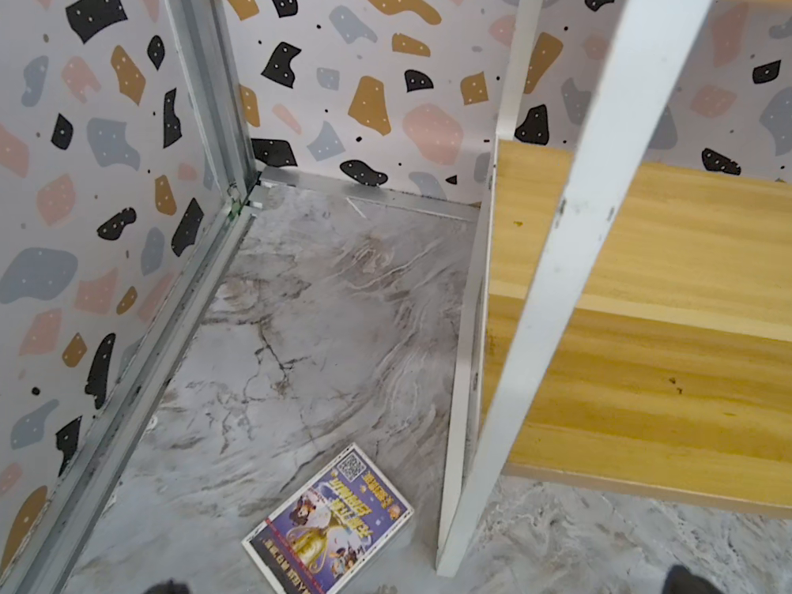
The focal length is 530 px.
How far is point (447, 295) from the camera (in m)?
0.46
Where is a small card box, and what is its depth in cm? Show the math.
Location: (329, 534)
Edges: (292, 494), (360, 568)
Span in pixels = √((360 - 292)² + (568 - 494)²) = 100 px
Actual span ≈ 5.9 cm
Depth = focal length × actual span / span in pixels = 530 × 5.9 / 100 = 31.3 cm
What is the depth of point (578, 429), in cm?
22.0
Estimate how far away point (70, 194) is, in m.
0.37
